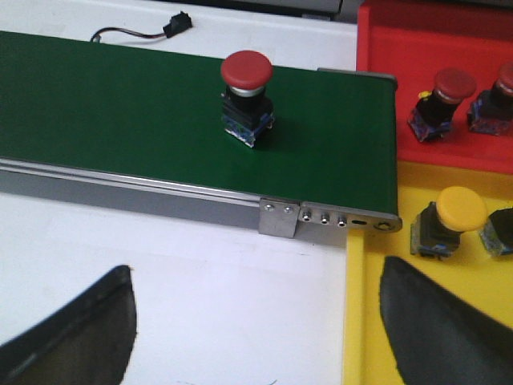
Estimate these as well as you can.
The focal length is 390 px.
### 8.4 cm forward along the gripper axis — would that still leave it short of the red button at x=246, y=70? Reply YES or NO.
YES

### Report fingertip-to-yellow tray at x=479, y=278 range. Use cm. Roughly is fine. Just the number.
31

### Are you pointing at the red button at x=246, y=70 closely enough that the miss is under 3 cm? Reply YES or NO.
NO

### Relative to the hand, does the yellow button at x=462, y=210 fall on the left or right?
right

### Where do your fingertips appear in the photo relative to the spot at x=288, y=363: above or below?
above

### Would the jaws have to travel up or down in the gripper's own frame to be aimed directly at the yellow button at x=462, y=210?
down

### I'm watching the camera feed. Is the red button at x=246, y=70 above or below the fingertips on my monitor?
above

